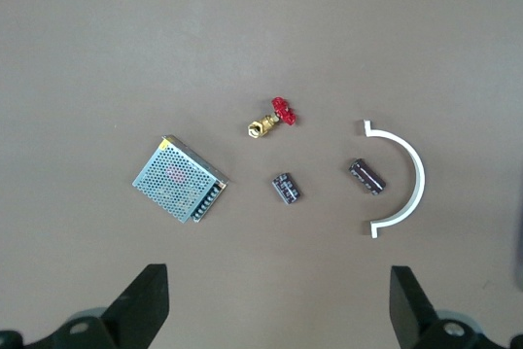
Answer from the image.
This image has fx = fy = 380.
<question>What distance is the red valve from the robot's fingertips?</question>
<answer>44.4 cm</answer>
